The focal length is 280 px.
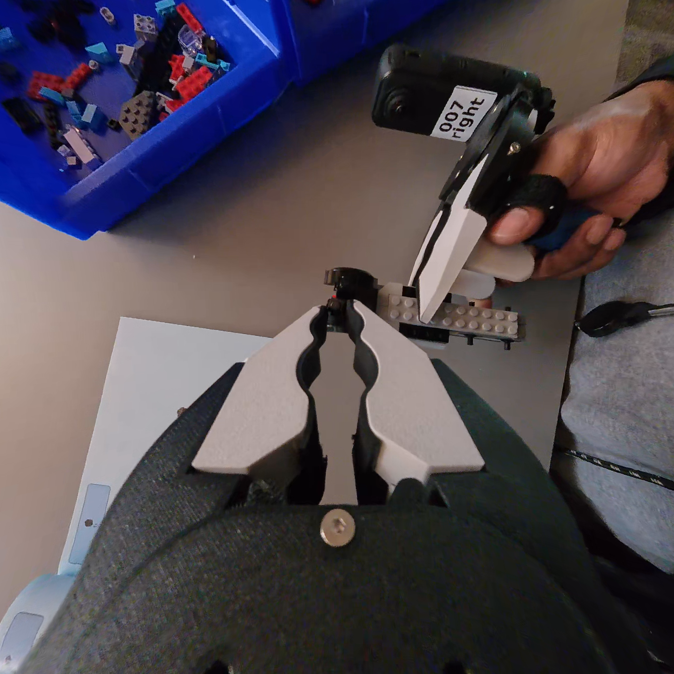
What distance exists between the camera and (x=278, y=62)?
210 millimetres

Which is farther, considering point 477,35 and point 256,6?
point 477,35

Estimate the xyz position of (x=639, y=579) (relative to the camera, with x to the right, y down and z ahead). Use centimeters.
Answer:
(23.2, 18.6, 21.8)

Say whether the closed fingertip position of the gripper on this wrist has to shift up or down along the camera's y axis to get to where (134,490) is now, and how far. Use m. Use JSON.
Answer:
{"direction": "down", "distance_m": 0.049}

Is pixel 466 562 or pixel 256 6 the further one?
pixel 256 6

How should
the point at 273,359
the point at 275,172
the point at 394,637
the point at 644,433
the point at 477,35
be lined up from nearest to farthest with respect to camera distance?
the point at 394,637, the point at 273,359, the point at 644,433, the point at 275,172, the point at 477,35

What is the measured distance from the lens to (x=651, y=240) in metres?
0.210

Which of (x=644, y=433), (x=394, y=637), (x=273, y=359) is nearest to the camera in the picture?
(x=394, y=637)

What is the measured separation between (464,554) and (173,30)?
408 mm

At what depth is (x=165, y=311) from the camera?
0.774ft

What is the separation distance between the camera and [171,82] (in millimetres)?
248

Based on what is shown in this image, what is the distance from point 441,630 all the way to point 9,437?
326 millimetres

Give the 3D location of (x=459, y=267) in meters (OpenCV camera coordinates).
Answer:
(0.068, -0.039, 0.156)

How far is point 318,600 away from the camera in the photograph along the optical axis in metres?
0.042

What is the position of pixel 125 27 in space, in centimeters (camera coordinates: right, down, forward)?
(-19.3, -28.2, 25.8)

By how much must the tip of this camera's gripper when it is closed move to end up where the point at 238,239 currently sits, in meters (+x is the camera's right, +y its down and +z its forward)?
(-0.085, -0.068, 0.093)

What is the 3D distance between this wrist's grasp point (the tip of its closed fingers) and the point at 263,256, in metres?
0.124

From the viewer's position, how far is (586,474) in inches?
8.70

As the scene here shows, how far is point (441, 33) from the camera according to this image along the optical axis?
0.899 feet

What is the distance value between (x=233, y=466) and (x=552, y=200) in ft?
0.636

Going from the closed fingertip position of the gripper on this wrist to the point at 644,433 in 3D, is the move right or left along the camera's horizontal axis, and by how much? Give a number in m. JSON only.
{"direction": "right", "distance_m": 0.202}

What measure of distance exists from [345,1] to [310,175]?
0.119m

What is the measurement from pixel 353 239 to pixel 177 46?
23.9cm

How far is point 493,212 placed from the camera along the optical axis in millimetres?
162

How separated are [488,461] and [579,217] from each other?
0.203 m

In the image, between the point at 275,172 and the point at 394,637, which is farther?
the point at 275,172

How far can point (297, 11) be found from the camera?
266 millimetres
